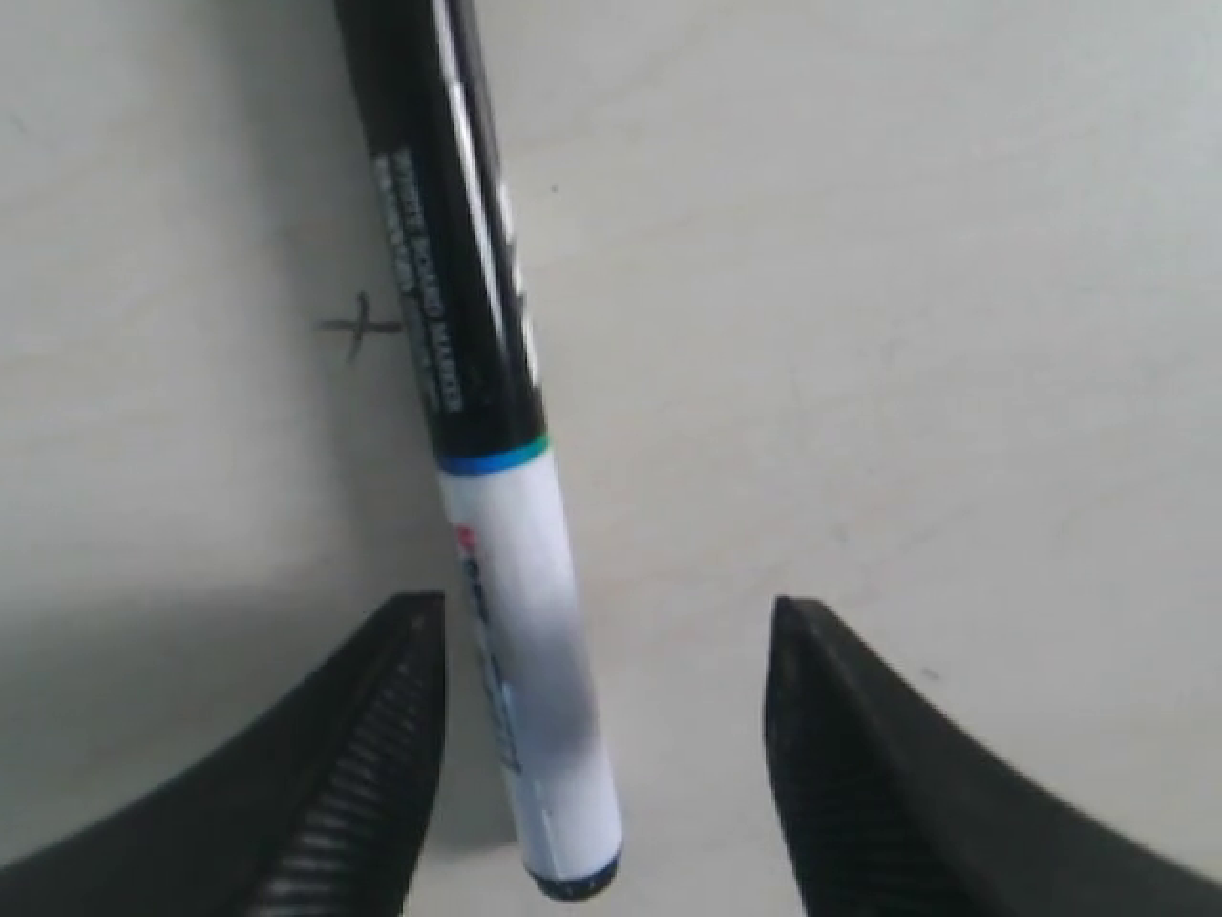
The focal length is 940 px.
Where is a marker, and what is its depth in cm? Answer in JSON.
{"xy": [413, 48], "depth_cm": 10.1}
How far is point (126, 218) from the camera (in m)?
0.111
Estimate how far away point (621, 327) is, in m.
0.125
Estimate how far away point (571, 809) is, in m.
0.133
